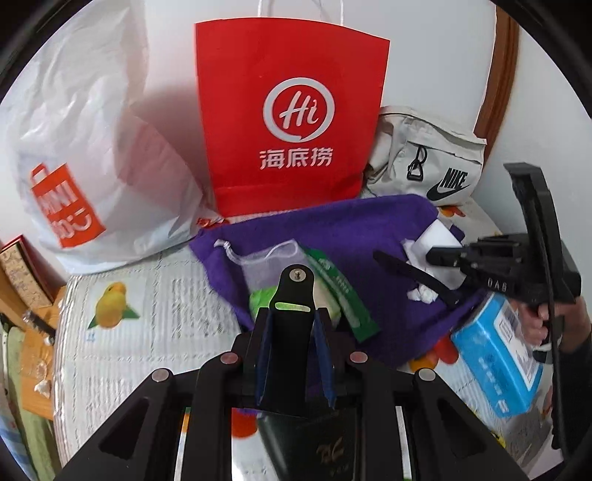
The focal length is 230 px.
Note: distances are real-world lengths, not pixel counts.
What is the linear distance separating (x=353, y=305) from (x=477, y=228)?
40.3 cm

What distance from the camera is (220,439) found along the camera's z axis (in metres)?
0.044

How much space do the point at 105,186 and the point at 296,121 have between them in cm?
21.8

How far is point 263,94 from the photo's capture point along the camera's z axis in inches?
7.96

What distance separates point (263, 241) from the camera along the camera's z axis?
0.906 ft

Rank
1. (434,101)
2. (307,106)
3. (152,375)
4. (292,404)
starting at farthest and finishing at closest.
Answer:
(434,101) → (307,106) → (292,404) → (152,375)

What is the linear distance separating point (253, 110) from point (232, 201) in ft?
0.441

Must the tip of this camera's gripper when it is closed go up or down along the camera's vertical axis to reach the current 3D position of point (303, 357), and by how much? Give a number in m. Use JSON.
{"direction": "down", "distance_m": 0.019}

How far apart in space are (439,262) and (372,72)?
24.2cm

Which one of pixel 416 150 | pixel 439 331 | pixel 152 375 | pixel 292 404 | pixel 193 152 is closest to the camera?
pixel 152 375

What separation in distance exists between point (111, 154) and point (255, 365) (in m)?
0.195

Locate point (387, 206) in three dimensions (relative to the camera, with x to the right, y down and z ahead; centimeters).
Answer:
(15.2, -8.1, 33.5)

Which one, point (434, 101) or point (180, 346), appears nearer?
point (180, 346)

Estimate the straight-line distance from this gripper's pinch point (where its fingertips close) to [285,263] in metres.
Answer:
0.139

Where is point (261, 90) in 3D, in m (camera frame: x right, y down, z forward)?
(-0.033, -0.182, 0.197)

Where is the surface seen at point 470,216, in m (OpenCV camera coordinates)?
(0.420, -0.096, 0.409)

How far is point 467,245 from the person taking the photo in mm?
197

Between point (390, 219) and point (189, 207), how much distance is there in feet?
0.984

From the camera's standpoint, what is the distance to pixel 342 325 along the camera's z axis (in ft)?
0.679

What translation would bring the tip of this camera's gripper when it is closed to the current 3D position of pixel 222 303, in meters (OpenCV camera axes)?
(-0.077, 0.017, 0.107)

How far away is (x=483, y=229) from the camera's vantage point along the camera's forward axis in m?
0.385

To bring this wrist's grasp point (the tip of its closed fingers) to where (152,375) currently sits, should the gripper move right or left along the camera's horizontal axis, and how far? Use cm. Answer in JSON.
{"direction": "left", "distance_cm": 5.1}

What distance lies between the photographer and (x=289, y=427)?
4.61 inches

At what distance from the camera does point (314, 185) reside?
1.036 feet

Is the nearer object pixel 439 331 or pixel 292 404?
pixel 292 404

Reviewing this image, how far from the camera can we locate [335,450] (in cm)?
10.6

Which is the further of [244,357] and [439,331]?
[439,331]
